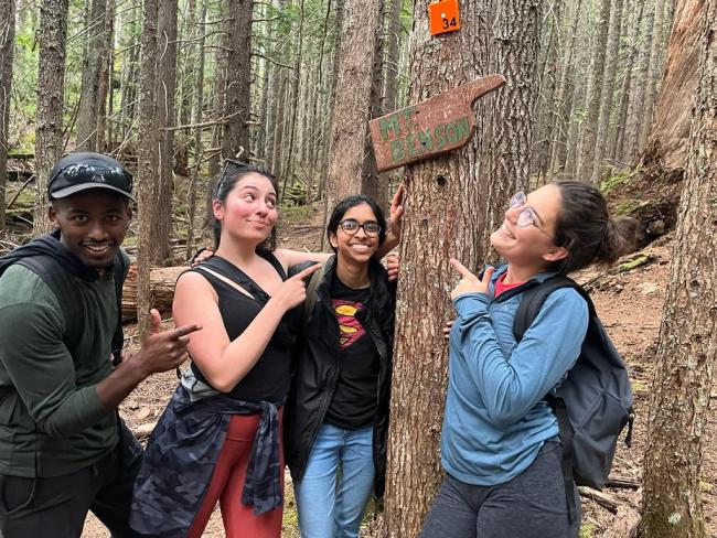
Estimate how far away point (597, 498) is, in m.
3.83
